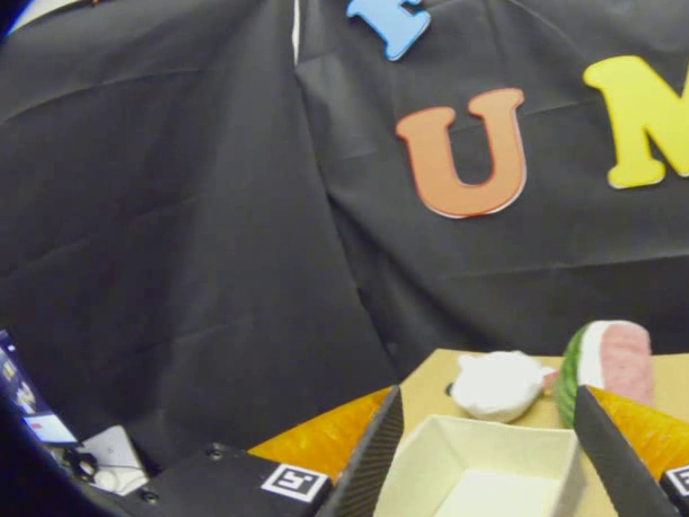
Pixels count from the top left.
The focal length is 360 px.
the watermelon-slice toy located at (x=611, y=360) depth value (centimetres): 39
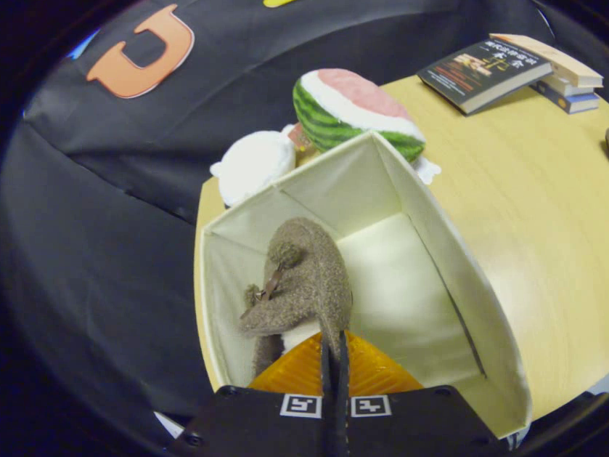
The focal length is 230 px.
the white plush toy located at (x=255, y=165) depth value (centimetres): 35
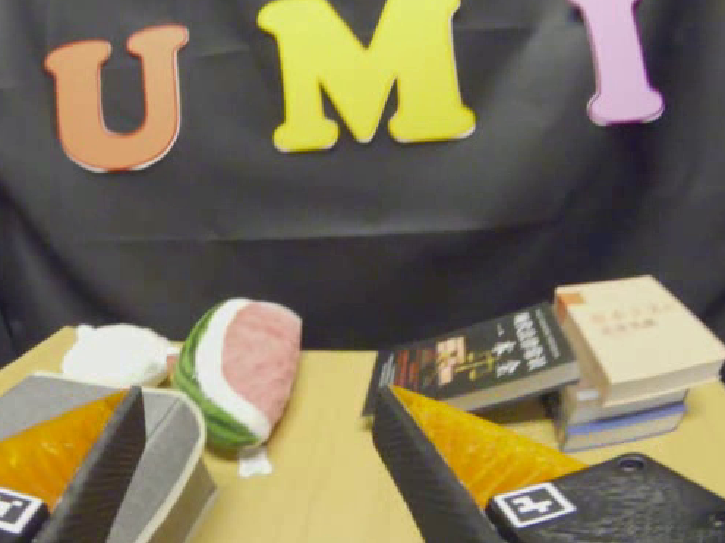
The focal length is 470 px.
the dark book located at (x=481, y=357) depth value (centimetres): 60
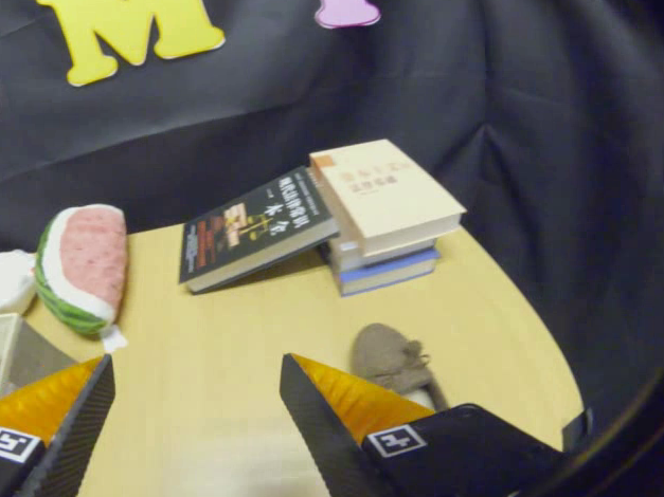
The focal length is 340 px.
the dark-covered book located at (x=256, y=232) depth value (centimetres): 52
